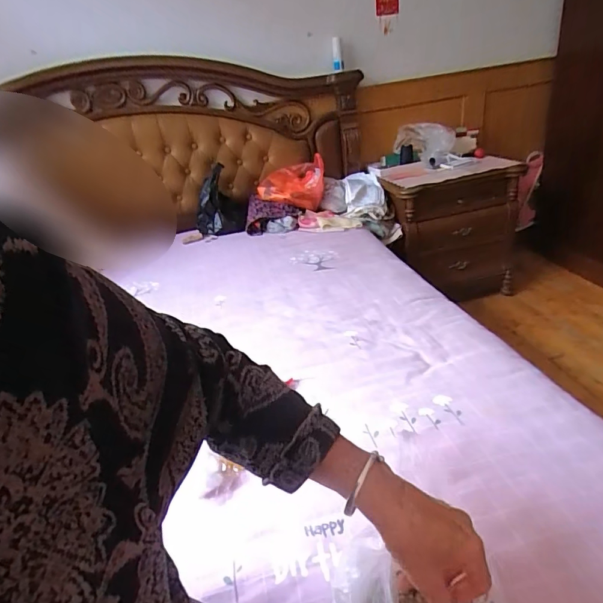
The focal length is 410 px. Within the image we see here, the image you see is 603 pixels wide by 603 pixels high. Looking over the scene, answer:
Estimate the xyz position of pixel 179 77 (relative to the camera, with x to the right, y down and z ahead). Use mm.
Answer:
(-422, -775, 1434)

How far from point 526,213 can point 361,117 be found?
87.9cm

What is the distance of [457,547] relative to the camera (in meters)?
0.348

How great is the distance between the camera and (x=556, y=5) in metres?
1.294

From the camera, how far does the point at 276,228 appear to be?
4.830ft

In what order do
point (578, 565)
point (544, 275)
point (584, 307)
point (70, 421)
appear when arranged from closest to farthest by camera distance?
1. point (70, 421)
2. point (578, 565)
3. point (584, 307)
4. point (544, 275)

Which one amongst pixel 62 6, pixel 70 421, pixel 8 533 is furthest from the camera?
pixel 62 6

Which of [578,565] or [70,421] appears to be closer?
[70,421]

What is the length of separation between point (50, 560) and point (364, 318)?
0.825 meters

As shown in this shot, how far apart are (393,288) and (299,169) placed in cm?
73.8

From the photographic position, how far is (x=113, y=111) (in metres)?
1.462

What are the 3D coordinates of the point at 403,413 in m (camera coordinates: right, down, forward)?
(0.170, 0.186, 0.690)

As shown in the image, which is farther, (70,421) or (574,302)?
(574,302)

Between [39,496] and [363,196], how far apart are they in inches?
57.96

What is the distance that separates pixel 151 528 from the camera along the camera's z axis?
244 mm

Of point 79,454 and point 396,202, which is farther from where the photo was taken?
point 396,202

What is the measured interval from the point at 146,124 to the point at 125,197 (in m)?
0.292

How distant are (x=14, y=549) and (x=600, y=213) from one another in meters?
2.111

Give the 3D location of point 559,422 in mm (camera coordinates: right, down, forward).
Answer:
(405, 191, 650)

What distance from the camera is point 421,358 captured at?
83.6 centimetres

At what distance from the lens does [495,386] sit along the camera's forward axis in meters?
0.738

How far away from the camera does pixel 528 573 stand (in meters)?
0.456

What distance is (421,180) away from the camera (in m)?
1.500
